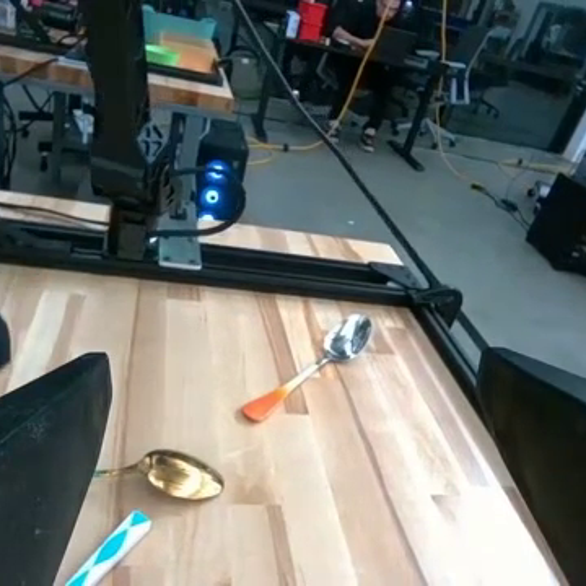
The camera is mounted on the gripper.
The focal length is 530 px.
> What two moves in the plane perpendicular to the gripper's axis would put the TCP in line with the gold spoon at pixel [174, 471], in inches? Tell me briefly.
Shift 2.9 in to the left and 8.1 in down.
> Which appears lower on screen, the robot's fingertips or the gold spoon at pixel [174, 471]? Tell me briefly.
The gold spoon at pixel [174, 471] is lower in the image.
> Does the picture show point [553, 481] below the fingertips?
Yes.
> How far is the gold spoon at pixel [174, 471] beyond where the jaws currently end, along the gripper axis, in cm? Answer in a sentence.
The along-axis distance from the fingertips to the gold spoon at pixel [174, 471] works out to 22.5 cm.
